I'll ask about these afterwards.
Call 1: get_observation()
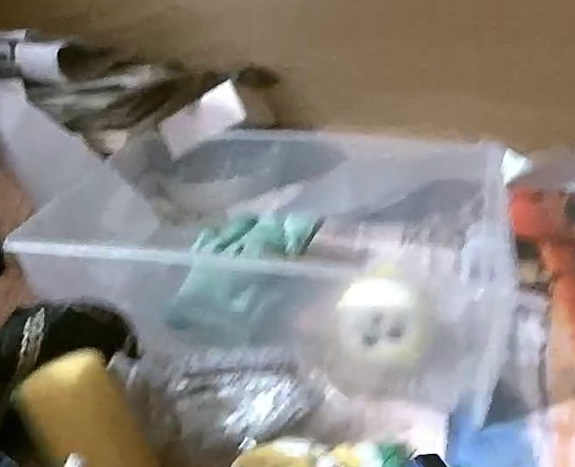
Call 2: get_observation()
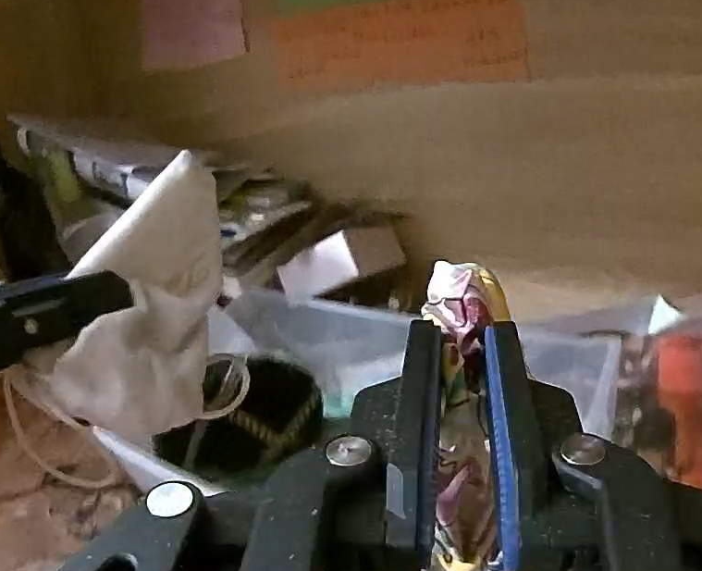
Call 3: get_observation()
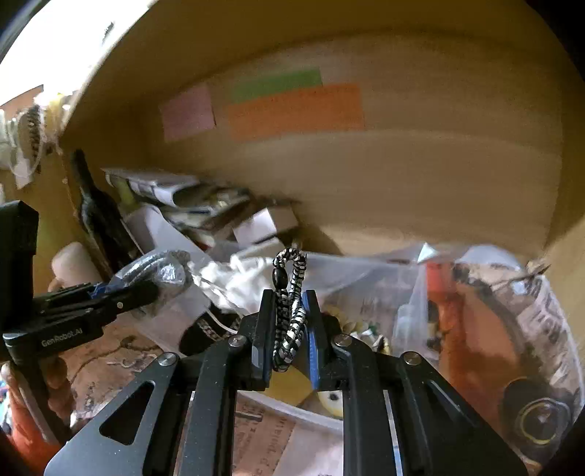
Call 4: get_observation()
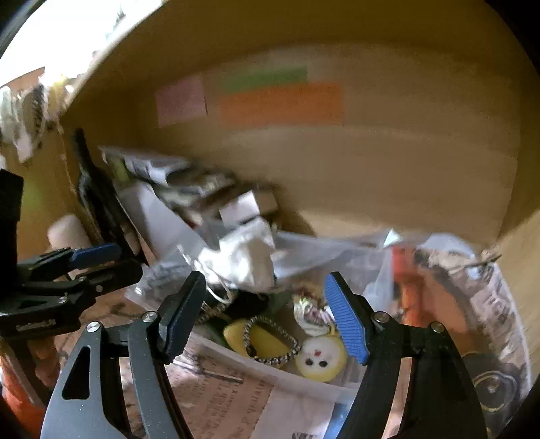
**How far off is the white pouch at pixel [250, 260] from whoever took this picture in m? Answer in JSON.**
{"answer_m": 0.170}

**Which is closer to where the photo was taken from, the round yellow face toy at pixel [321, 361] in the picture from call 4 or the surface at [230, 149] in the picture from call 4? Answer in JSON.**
{"answer": "round yellow face toy at pixel [321, 361] in the picture from call 4"}

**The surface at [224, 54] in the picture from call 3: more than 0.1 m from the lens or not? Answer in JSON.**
{"answer": true}

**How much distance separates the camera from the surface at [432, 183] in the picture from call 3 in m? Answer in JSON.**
{"answer_m": 0.243}

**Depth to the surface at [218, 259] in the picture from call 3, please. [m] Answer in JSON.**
{"answer_m": 0.300}

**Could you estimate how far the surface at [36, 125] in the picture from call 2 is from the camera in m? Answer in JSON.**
{"answer_m": 0.457}

